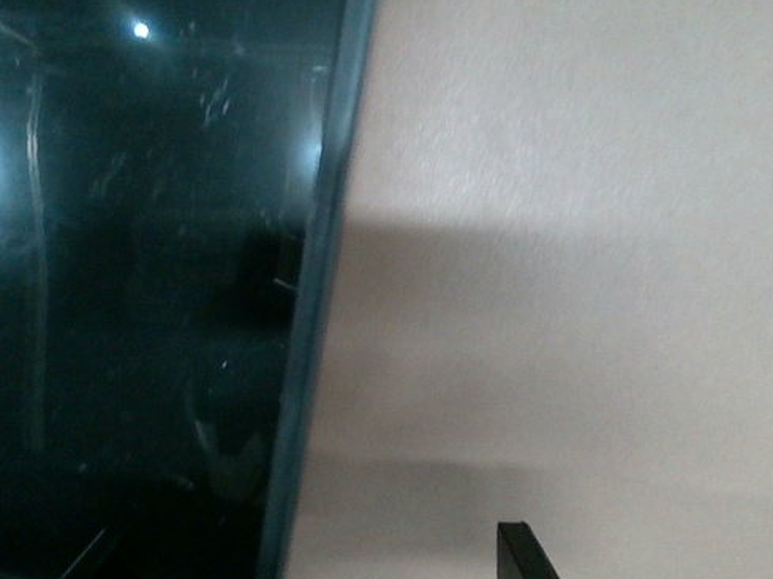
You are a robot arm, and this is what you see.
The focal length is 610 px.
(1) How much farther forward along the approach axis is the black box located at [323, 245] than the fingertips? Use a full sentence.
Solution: The forward distance from the fingertips along the gripper's pointing direction to the black box located at [323, 245] is 1.6 cm.
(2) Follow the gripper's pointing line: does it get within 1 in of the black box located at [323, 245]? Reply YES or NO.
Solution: NO.
